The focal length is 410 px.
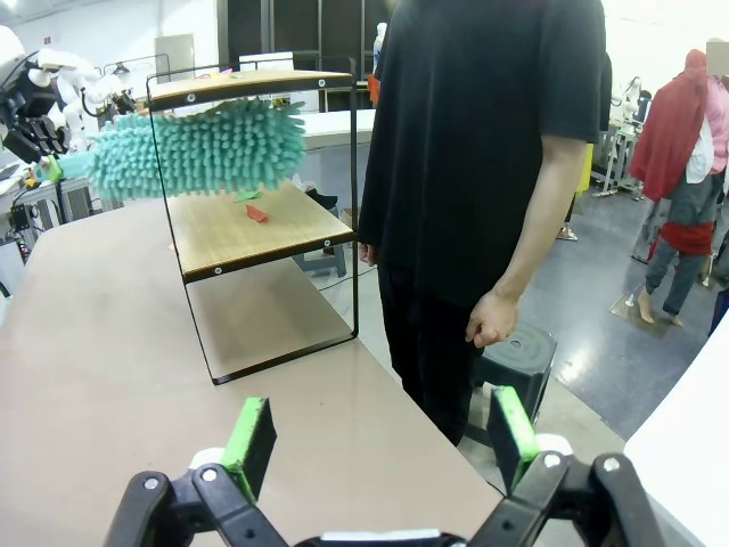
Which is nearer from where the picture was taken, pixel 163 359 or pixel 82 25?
pixel 163 359

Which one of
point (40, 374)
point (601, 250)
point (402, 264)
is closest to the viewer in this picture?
point (40, 374)

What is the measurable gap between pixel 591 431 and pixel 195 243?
1502 millimetres

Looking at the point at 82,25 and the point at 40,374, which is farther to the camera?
the point at 82,25

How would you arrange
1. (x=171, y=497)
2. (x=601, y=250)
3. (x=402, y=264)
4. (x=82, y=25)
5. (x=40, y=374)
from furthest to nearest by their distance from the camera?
(x=82, y=25)
(x=601, y=250)
(x=402, y=264)
(x=40, y=374)
(x=171, y=497)

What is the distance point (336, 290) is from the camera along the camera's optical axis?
229.5 centimetres

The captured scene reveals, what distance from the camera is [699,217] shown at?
1.526m

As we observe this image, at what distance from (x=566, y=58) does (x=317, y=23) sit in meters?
8.152

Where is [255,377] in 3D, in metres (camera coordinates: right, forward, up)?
(-0.138, 0.500, -0.117)

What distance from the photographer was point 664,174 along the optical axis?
5.188 ft

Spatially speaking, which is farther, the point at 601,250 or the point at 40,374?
the point at 601,250

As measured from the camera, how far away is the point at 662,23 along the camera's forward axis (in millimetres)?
3276

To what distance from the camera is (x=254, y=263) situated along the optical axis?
0.442 m

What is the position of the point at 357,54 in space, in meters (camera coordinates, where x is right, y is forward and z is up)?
(-0.154, 7.618, 4.806)

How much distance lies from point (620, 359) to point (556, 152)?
160.0cm

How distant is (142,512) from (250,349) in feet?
1.588

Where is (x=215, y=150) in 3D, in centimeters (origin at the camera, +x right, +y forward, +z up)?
(-16.4, 41.6, 14.8)

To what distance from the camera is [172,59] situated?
5.464 m

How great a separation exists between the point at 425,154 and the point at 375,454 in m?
0.434

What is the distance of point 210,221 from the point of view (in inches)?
20.40

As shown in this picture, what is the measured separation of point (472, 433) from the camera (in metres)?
1.295

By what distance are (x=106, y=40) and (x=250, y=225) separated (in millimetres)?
6602

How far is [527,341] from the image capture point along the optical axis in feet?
4.062
